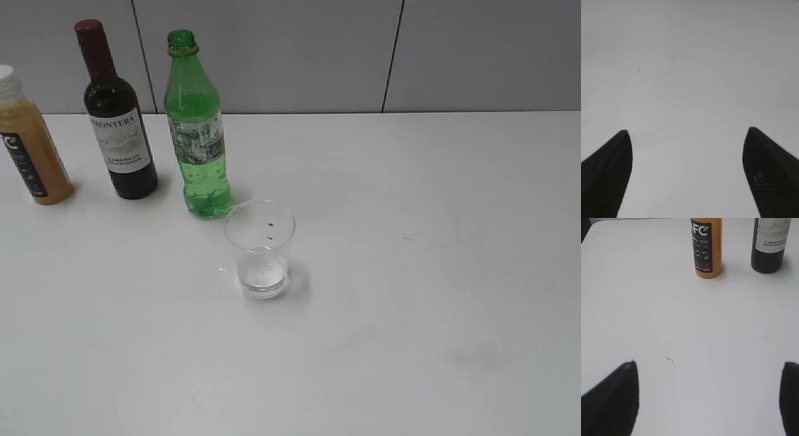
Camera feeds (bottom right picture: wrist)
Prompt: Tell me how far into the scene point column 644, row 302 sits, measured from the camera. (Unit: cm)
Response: ~49.8 cm.

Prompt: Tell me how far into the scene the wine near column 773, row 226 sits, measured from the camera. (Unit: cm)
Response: ~44.0 cm.

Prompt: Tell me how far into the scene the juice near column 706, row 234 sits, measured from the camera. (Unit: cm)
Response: ~45.1 cm.

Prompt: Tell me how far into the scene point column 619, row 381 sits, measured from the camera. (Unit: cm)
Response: ~10.2 cm.

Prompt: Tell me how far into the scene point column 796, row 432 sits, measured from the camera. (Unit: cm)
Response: ~10.1 cm.

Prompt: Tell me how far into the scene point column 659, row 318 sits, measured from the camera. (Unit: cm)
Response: ~47.2 cm.

